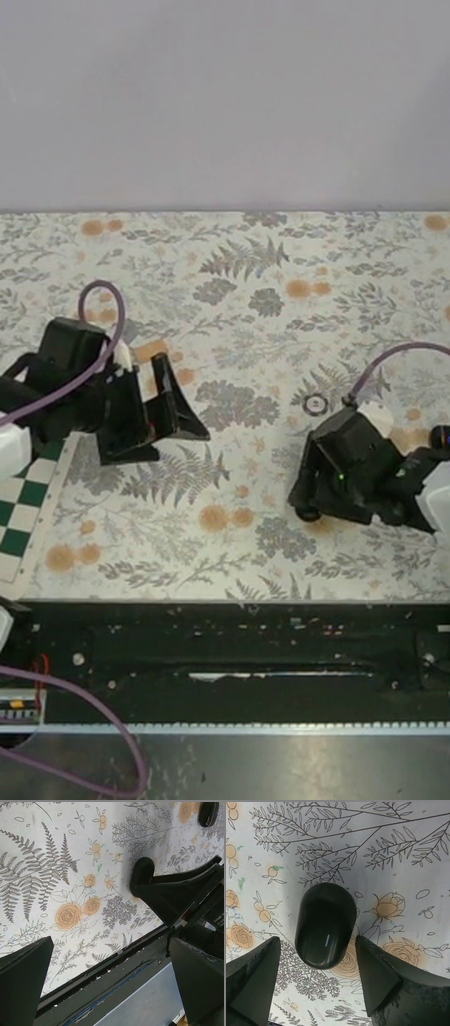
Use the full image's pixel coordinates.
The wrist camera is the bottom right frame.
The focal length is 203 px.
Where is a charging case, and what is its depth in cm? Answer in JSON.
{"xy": [325, 921], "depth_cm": 12.7}
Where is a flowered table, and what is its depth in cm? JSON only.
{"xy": [445, 854], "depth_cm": 11.0}
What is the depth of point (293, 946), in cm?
18.0
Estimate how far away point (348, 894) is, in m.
0.136
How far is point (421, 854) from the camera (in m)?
0.115
